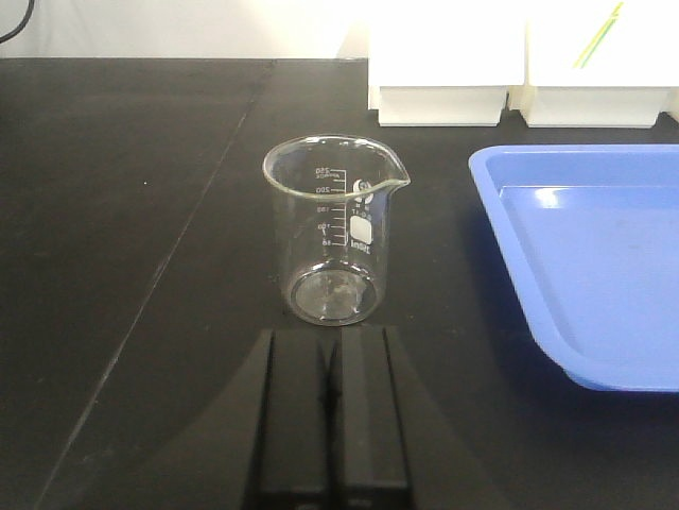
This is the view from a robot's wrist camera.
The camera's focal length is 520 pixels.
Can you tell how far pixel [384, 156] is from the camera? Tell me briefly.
The depth of pixel [384, 156] is 29.8 cm.
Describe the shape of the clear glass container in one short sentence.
It is cylindrical with a pouring spout at the rim.
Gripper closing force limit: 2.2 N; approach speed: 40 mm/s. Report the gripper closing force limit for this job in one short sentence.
The gripper closing force limit is 2.2 N.
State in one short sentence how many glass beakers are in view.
There is one glass beaker in view.
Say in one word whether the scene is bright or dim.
Bright
